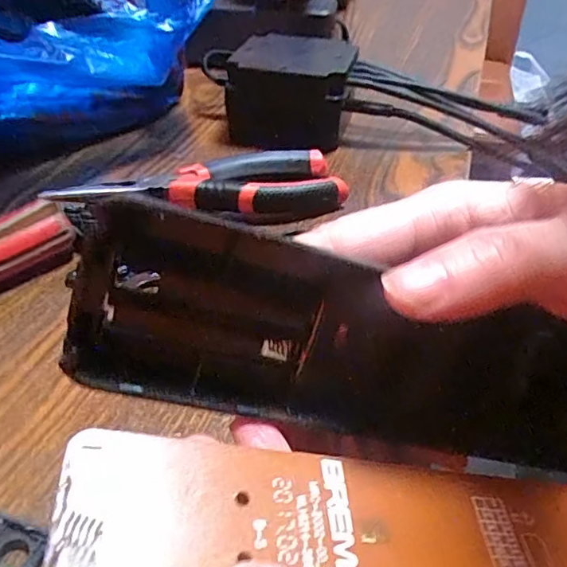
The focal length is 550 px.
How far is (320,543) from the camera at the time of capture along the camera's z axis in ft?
0.372

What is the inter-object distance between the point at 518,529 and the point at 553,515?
0.62 inches

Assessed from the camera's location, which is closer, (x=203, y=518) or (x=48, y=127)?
(x=203, y=518)

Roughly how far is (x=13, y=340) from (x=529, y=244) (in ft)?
0.659

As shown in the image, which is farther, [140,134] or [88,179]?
[140,134]

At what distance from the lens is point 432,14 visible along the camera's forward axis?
62.0cm

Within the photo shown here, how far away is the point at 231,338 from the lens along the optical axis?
5.10 inches

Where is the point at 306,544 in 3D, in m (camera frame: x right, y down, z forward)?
(0.005, 0.055, 0.112)

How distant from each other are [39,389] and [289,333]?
4.87 inches

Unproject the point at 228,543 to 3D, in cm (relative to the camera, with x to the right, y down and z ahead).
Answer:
(-1.1, 5.2, 10.6)

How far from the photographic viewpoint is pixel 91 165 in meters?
0.337

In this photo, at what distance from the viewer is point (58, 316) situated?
0.779 ft

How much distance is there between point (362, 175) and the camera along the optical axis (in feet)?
1.120

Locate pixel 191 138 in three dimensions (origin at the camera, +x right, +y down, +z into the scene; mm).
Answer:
(-62, -97, 375)

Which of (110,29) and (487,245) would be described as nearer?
(487,245)

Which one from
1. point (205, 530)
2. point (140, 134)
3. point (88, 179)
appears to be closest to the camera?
point (205, 530)

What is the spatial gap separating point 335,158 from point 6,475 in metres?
0.259

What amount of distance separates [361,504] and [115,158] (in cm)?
28.7

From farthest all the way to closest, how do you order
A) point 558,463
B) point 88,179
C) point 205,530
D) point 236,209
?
point 88,179 → point 236,209 → point 558,463 → point 205,530

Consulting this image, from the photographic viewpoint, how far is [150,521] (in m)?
0.104

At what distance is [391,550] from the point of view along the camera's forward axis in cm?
11.8

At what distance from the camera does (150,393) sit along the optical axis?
12.6 cm

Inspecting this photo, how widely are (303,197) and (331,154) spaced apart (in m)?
0.074
